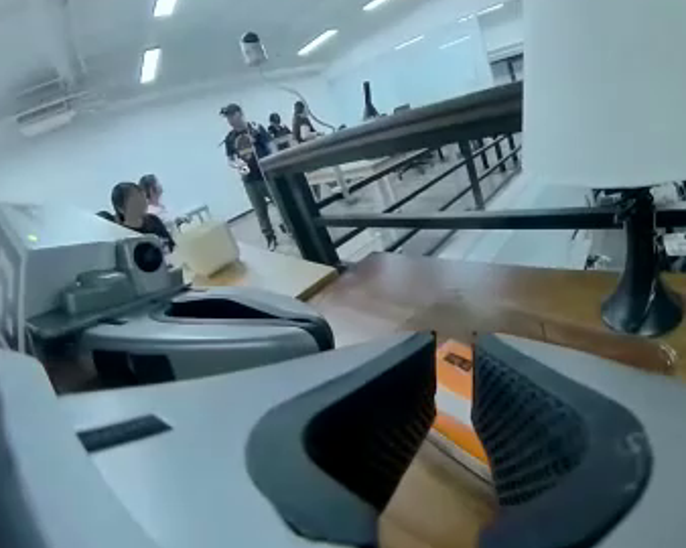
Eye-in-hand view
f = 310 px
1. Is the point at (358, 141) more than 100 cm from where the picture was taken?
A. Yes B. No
B.
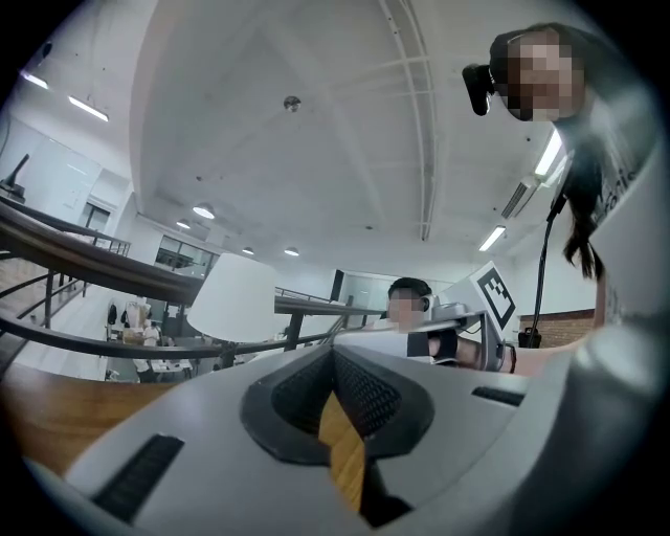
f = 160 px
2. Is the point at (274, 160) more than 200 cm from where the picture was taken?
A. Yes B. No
A.
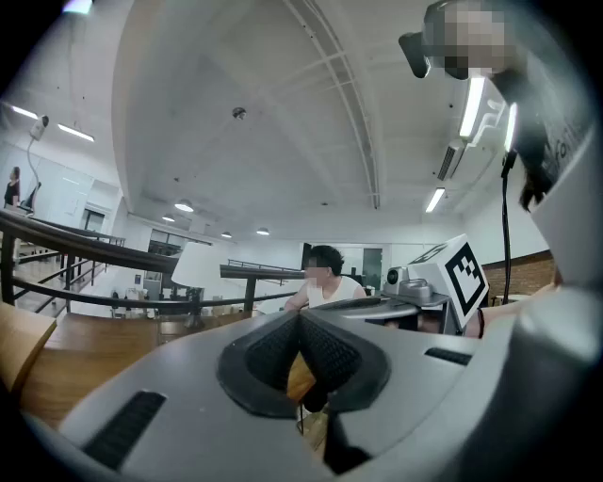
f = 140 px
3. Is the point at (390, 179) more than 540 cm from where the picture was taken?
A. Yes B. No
B.
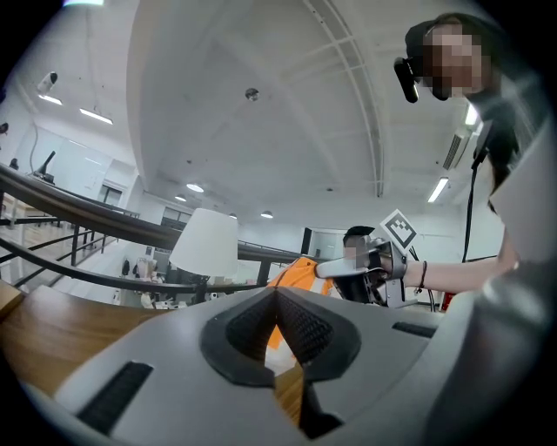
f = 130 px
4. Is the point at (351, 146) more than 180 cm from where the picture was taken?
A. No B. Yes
B.
